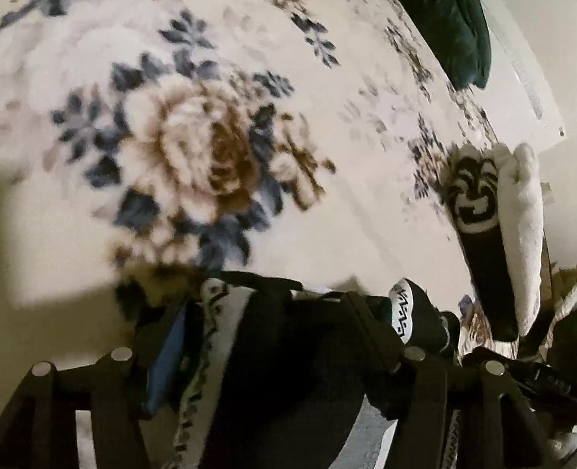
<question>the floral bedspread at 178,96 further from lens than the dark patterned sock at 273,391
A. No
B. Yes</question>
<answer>B. Yes</answer>
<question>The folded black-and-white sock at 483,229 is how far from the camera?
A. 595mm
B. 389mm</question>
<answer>B. 389mm</answer>
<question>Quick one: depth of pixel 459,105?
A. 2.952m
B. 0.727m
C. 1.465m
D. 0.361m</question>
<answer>B. 0.727m</answer>
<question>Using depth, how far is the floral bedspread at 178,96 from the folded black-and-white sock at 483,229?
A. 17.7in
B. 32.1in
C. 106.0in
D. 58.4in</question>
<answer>A. 17.7in</answer>
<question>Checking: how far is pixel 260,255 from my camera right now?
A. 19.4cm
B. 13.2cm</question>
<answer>A. 19.4cm</answer>
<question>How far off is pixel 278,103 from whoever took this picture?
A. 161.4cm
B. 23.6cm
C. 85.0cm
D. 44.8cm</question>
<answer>B. 23.6cm</answer>
